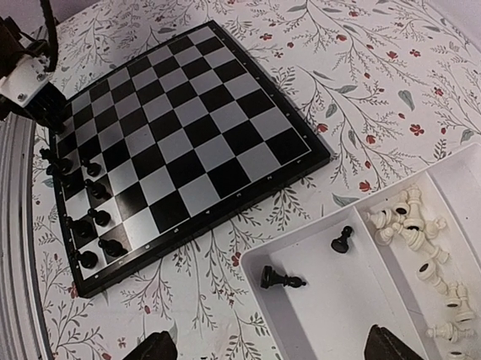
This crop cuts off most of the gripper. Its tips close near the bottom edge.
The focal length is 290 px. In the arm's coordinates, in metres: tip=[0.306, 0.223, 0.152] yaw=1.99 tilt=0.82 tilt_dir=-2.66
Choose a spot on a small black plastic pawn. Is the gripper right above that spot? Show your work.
Small black plastic pawn: at (339, 244)
Where the gripper would land: (279, 325)
Offset right in the picture: about 0.052 m
Offset up in the picture: about 0.065 m
Picture right, in the arm's axes = (cos(yaw), sin(yaw)) = (cos(1.99), sin(1.99)) = (-0.407, 0.913)
Picture up, in the arm's axes = (-sin(yaw), cos(yaw)) = (-0.913, -0.407)
Move = offset right * picture right + offset up * picture up = 0.052 * (-0.407, 0.913) + 0.065 * (-0.913, -0.407) = (-0.081, 0.021) m
New position = tip + move = (0.306, 0.223) + (-0.081, 0.021) = (0.225, 0.244) m
Distance to move = sqrt((-0.081)^2 + 0.021^2) = 0.084 m
Lined up (within 0.02 m)? 0.084 >= 0.02, so no
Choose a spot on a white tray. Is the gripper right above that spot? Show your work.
White tray: at (365, 287)
Where the gripper would land: (279, 325)
Offset right in the picture: about 0.075 m
Offset up in the picture: about 0.028 m
Picture right, in the arm's axes = (cos(yaw), sin(yaw)) = (cos(1.99), sin(1.99)) = (-0.407, 0.913)
Picture up, in the arm's axes = (-sin(yaw), cos(yaw)) = (-0.913, -0.407)
Move = offset right * picture right + offset up * picture up = 0.075 * (-0.407, 0.913) + 0.028 * (-0.913, -0.407) = (-0.056, 0.057) m
New position = tip + move = (0.306, 0.223) + (-0.056, 0.057) = (0.250, 0.280) m
Distance to move = sqrt((-0.056)^2 + 0.057^2) = 0.080 m
Lined up (within 0.02 m)? 0.080 >= 0.02, so no
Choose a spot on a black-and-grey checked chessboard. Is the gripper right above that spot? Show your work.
Black-and-grey checked chessboard: at (192, 135)
Where the gripper would land: (279, 325)
Offset right in the picture: about -0.082 m
Offset up in the picture: about 0.181 m
Picture right, in the arm's axes = (cos(yaw), sin(yaw)) = (cos(1.99), sin(1.99)) = (-0.407, 0.913)
Picture up, in the arm's axes = (-sin(yaw), cos(yaw)) = (-0.913, -0.407)
Move = offset right * picture right + offset up * picture up = -0.082 * (-0.407, 0.913) + 0.181 * (-0.913, -0.407) = (-0.132, -0.149) m
New position = tip + move = (0.306, 0.223) + (-0.132, -0.149) = (0.174, 0.074) m
Distance to move = sqrt((-0.132)^2 + (-0.149)^2) = 0.199 m
Lined up (within 0.02 m)? 0.199 >= 0.02, so no
